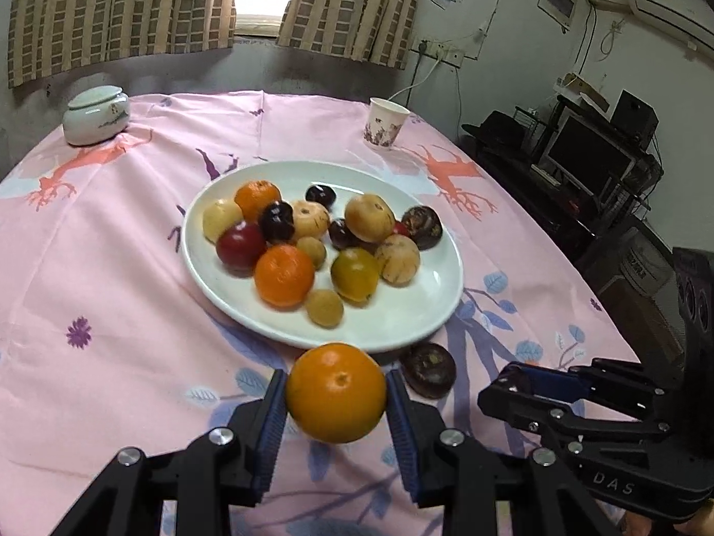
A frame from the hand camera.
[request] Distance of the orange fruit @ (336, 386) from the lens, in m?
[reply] About 0.104m from the camera.
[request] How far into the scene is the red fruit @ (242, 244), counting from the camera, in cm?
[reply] 23.1cm from the camera.
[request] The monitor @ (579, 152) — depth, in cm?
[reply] Estimated at 103.7cm.
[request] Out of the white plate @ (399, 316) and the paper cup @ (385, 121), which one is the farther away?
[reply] It's the paper cup.
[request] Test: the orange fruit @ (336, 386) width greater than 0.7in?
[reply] Yes
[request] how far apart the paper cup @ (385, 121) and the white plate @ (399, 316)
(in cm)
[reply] About 37.3cm, straight-line.
